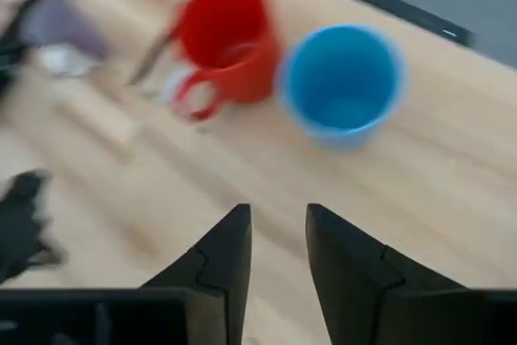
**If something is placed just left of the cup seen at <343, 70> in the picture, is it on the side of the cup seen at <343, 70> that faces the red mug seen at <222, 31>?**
Yes.

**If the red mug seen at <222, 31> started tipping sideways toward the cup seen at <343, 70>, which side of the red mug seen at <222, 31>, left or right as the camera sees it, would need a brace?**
Right.

